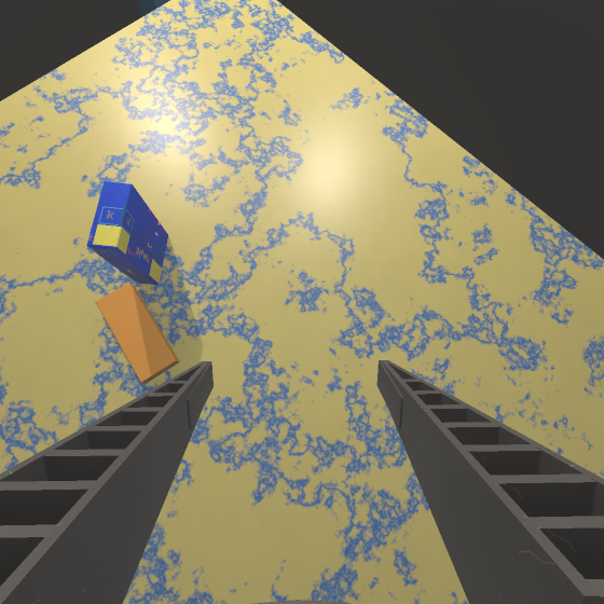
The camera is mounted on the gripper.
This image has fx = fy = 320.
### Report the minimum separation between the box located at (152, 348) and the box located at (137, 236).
5 millimeters

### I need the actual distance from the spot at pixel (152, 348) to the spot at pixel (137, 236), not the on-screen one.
130 millimeters

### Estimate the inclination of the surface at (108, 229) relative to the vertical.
90 degrees

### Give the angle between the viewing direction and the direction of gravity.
15 degrees

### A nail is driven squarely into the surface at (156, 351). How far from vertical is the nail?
0 degrees

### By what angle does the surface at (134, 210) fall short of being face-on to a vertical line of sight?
90 degrees

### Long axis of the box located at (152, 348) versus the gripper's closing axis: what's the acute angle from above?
56 degrees

